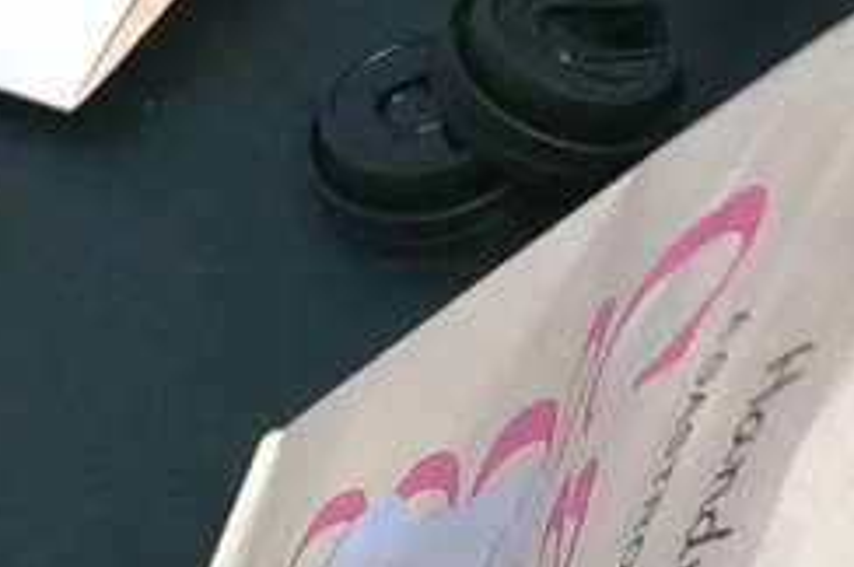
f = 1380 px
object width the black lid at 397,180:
5 cm
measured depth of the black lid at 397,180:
46 cm
